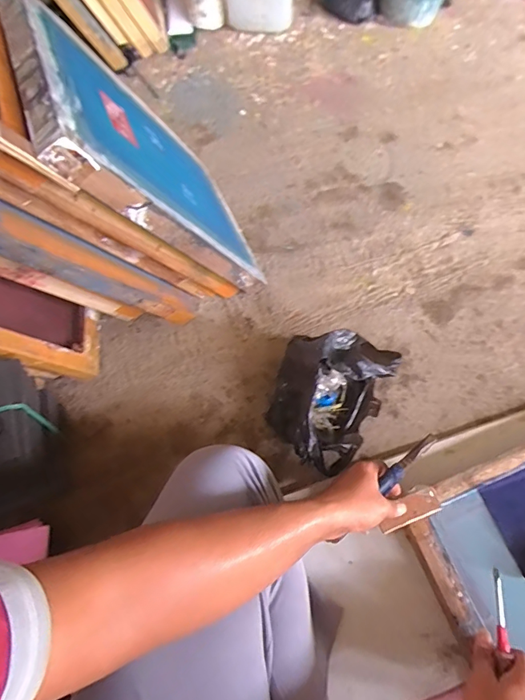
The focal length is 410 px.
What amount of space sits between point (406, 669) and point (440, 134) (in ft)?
3.339

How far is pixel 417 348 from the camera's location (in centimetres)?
73.1

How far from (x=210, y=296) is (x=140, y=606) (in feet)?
1.735

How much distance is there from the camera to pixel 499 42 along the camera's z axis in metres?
1.048

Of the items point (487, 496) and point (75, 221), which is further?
point (487, 496)

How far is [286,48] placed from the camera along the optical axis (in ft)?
3.541

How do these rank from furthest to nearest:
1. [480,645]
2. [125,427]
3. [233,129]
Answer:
[233,129] → [125,427] → [480,645]

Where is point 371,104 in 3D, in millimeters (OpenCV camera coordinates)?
(275, -619, 974)

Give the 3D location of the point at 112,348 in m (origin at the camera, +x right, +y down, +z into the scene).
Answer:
(-0.269, -0.006, 0.761)

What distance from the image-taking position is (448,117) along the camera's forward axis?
3.102 ft

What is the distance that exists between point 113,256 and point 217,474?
35.2 centimetres

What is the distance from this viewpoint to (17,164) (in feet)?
1.348

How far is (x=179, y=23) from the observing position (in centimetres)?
114.9

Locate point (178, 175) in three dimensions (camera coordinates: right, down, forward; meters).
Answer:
(-0.138, -0.288, 0.664)

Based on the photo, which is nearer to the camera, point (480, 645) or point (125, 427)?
point (480, 645)

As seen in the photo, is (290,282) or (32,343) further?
(290,282)

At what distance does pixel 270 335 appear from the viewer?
2.494 ft

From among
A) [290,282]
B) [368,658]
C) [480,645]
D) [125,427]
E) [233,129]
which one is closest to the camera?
[480,645]

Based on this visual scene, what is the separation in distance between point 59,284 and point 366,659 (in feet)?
2.159

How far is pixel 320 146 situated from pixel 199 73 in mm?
408

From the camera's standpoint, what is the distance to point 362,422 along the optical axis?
0.681m

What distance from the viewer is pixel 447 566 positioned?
1.831ft

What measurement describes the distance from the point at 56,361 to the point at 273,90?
0.850 m
